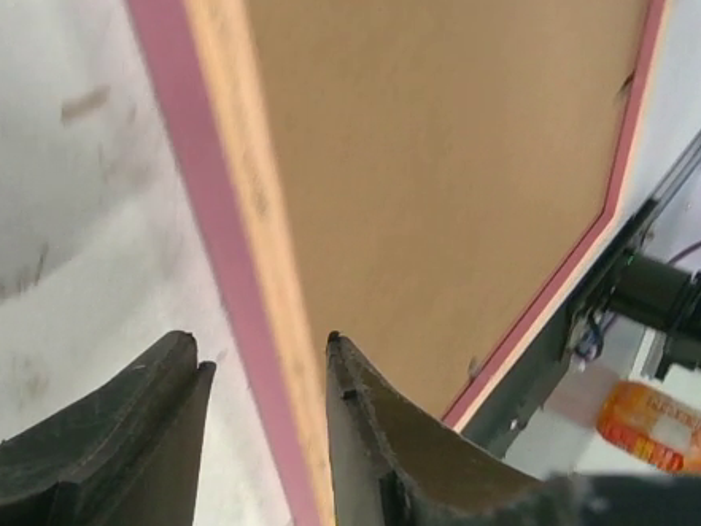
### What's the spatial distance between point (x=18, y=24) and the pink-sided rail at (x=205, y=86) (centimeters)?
approx. 4.0 cm

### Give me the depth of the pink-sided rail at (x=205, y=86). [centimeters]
approx. 15.0 cm

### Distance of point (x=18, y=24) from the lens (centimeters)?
approx. 12.6 cm

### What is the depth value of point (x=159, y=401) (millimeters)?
approx. 102 mm

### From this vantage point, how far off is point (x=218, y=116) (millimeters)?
approx. 156 mm

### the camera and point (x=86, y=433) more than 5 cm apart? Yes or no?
yes

